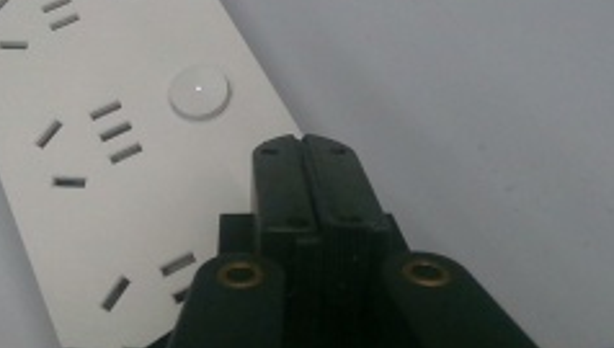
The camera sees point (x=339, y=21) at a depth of 18.3 centimetres.
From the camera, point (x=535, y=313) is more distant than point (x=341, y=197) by 7.6 centimetres.
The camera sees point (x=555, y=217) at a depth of 16.6 centimetres.
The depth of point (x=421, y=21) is 18.6 centimetres.
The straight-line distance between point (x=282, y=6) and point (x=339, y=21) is 1.9 centimetres.
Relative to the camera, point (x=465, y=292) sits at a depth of 6.9 centimetres.
